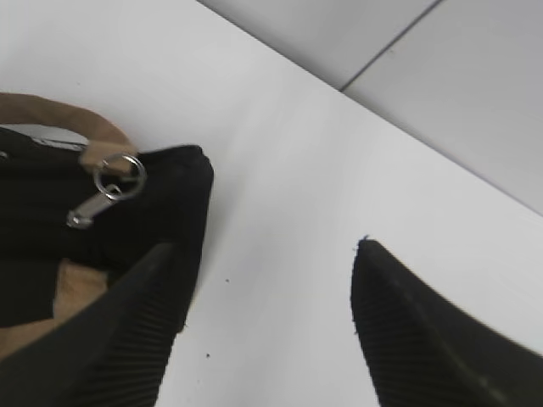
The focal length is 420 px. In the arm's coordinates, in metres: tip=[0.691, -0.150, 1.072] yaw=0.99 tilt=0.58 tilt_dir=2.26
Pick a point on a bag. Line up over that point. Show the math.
Bag: pixel (76, 242)
Spot straight below the gripper: (207, 251)
Offset right in the image ~ -0.106 m
Offset up in the image ~ 0.010 m
Image right, in the arm's axes = (cos(yaw), sin(yaw)) = (cos(0.99), sin(0.99)) = (0.549, 0.836)
Image up, in the arm's axes = (-sin(yaw), cos(yaw)) = (-0.836, 0.549)
Move = offset right * image right + offset up * image up = -0.106 * (0.549, 0.836) + 0.010 * (-0.836, 0.549) = (-0.067, -0.083) m
New position = tip + move = (0.691, -0.150) + (-0.067, -0.083) = (0.624, -0.233) m
Distance to move = sqrt((-0.067)**2 + (-0.083)**2) = 0.107 m
Already lined up (within 0.02 m)? 0.107 >= 0.02, so no
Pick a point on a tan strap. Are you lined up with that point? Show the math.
Tan strap: pixel (19, 109)
Spot straight below the gripper: (207, 251)
Offset right in the image ~ -0.158 m
Offset up in the image ~ 0.120 m
Image right, in the arm's axes = (cos(yaw), sin(yaw)) = (cos(0.99), sin(0.99)) = (0.549, 0.836)
Image up, in the arm's axes = (-sin(yaw), cos(yaw)) = (-0.836, 0.549)
Move = offset right * image right + offset up * image up = -0.158 * (0.549, 0.836) + 0.120 * (-0.836, 0.549) = (-0.187, -0.066) m
New position = tip + move = (0.691, -0.150) + (-0.187, -0.066) = (0.504, -0.216) m
Distance to move = sqrt((-0.187)**2 + (-0.066)**2) = 0.198 m
Lined up (within 0.02 m)? 0.198 >= 0.02, so no
